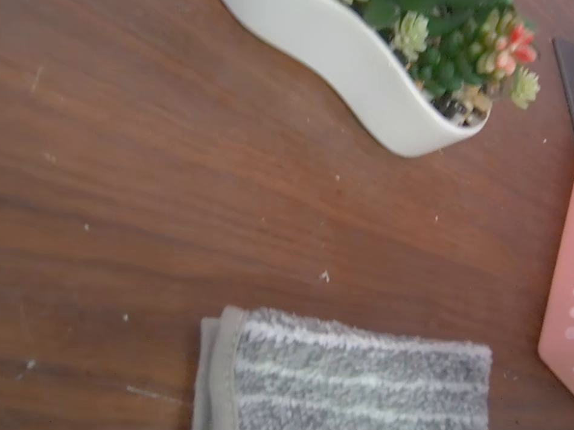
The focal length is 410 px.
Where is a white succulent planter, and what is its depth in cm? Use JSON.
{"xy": [276, 3], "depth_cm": 17.0}
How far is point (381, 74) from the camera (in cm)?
18.3
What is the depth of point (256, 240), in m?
0.175
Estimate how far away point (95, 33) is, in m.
0.158
